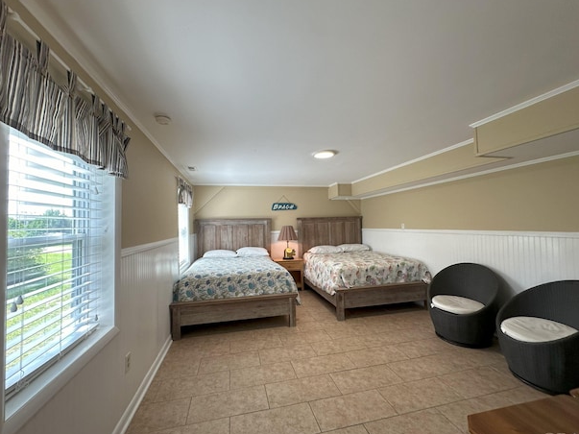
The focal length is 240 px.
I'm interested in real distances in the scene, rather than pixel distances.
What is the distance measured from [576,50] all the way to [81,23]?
2.48 meters

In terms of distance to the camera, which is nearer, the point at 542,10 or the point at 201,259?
the point at 542,10

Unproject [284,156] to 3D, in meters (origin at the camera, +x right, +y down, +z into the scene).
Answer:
(-0.06, -0.82, 3.20)

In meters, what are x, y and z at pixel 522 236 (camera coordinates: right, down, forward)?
(2.59, 0.22, 2.65)

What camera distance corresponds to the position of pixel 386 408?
1791 millimetres

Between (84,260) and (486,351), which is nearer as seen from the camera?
(84,260)

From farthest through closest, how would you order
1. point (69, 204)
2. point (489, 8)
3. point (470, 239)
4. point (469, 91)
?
point (470, 239), point (469, 91), point (69, 204), point (489, 8)

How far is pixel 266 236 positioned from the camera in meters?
5.25

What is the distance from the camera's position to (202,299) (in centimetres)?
301

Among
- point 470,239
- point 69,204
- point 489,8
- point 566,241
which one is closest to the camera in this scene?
point 489,8

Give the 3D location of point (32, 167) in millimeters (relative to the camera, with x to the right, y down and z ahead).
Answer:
(-1096, -211, 1014)

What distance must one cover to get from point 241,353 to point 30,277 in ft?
6.81

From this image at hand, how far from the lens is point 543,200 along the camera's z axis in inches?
98.0

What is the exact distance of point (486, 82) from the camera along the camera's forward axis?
1.56 m

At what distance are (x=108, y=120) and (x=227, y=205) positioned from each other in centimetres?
384

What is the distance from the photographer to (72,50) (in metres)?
1.19

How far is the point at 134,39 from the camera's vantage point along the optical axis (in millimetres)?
1165

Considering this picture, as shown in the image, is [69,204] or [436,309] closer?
[69,204]

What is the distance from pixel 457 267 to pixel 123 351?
3.74 metres

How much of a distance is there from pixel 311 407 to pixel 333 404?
175 mm

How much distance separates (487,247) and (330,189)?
10.3ft

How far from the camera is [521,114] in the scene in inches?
73.9

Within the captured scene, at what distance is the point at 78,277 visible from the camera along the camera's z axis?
131 cm
